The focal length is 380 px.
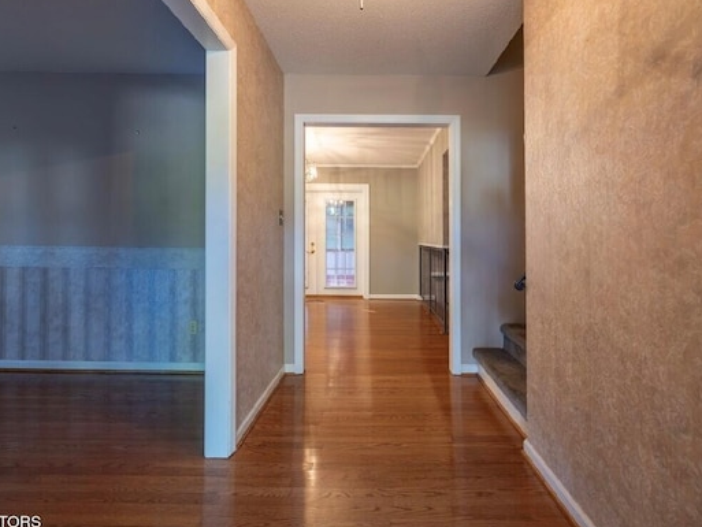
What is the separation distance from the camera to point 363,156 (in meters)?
6.02

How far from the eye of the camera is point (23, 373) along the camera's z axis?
9.36 ft

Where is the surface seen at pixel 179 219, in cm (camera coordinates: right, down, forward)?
(-131, -34, 289)

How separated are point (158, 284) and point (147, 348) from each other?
493 mm

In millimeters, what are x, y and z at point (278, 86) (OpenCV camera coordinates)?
(-508, -1244, 2624)

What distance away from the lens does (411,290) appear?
668 cm

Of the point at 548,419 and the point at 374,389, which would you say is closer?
the point at 548,419

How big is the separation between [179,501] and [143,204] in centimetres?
218

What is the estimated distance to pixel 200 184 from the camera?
9.33 feet

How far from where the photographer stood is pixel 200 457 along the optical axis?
5.65ft

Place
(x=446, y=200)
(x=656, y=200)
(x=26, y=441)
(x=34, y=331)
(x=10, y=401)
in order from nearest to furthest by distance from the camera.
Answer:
(x=656, y=200) → (x=26, y=441) → (x=10, y=401) → (x=34, y=331) → (x=446, y=200)

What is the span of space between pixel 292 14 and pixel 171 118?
1.43 metres

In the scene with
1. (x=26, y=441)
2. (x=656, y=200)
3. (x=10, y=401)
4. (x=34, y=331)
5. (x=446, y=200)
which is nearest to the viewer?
(x=656, y=200)

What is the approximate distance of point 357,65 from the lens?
2543 millimetres

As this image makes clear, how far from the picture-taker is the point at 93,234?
290 centimetres

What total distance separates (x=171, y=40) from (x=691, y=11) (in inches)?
101

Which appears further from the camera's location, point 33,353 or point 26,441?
point 33,353

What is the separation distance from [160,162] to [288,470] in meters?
2.36

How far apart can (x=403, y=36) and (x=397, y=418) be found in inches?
84.6

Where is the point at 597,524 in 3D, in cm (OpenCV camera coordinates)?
(75, 80, 115)

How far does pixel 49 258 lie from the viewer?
2883 mm

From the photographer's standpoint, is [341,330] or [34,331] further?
[341,330]

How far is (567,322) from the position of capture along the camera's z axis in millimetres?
1294
